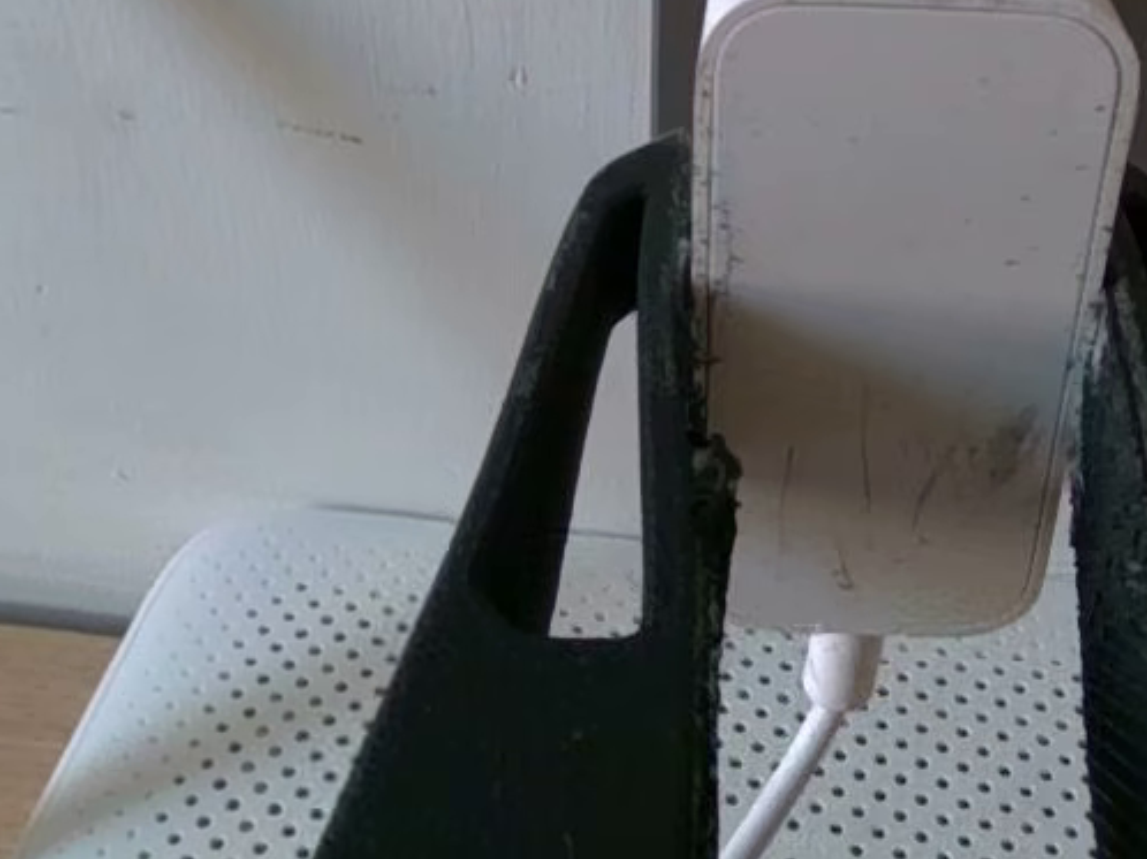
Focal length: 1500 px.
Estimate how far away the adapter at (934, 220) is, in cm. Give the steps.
Actual span ≈ 2.9 cm
Endpoints: (696, 207), (1106, 231)
Span in the image = √((1106 - 696)² + (231 - 207)²) = 411 px
Distance = focal length × actual span / span in the image = 1500 × 2.9 / 411 = 10.6 cm
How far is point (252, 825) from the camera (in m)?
0.210
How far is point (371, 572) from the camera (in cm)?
24.3
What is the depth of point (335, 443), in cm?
24.0
